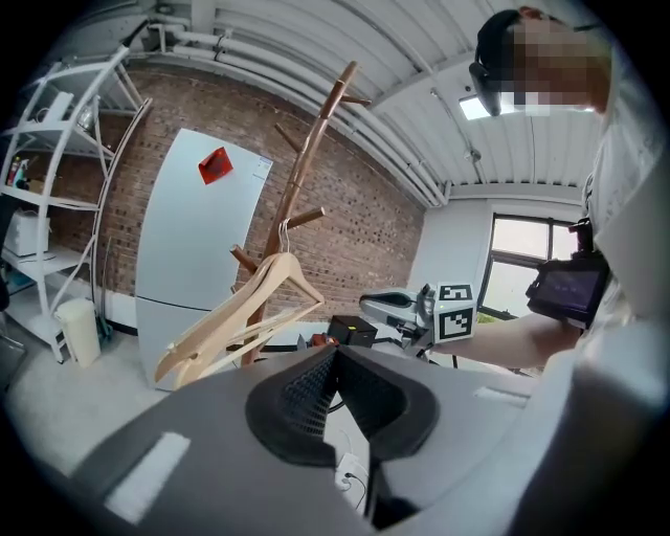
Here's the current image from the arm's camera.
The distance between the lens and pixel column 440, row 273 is 2.24 meters.
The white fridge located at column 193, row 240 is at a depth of 0.58 meters.
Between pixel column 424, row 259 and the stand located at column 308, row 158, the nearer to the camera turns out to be the stand located at column 308, row 158.
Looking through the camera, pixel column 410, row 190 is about 2.23 meters away.
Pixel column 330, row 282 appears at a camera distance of 1.80 meters.
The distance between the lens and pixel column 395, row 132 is 1.57 meters.
